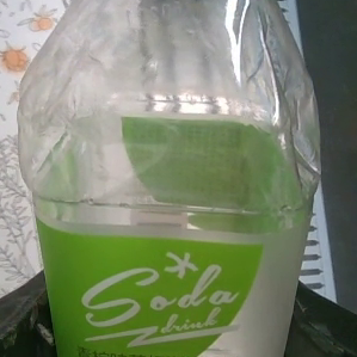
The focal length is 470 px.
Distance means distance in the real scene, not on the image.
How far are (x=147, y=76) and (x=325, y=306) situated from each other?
0.204 feet

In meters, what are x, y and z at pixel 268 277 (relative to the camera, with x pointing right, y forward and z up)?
(0.016, 0.085, -0.018)

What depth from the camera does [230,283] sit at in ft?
0.270

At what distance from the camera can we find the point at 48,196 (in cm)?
8.2

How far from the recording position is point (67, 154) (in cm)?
7.9

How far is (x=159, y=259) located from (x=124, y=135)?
0.071 feet

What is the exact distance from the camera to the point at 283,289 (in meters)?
0.089

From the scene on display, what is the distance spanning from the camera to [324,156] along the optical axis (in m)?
0.380

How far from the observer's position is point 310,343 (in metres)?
0.083

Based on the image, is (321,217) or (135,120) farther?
(321,217)

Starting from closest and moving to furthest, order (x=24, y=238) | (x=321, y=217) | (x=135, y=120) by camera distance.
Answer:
1. (x=135, y=120)
2. (x=24, y=238)
3. (x=321, y=217)

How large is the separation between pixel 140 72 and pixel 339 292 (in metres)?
0.321

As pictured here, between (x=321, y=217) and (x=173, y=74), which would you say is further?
(x=321, y=217)

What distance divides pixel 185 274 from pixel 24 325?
3.3cm

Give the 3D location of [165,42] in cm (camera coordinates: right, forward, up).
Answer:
(-0.2, 8.0, 2.3)

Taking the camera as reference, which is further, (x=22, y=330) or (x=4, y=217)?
(x=4, y=217)

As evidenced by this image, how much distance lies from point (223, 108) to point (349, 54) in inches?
14.57

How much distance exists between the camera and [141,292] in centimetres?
8.2

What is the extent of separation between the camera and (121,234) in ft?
0.258

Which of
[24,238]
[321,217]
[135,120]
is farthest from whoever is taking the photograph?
[321,217]

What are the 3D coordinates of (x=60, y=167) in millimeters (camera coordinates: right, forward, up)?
(-20, 80, 2)

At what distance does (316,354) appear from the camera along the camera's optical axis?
80 millimetres
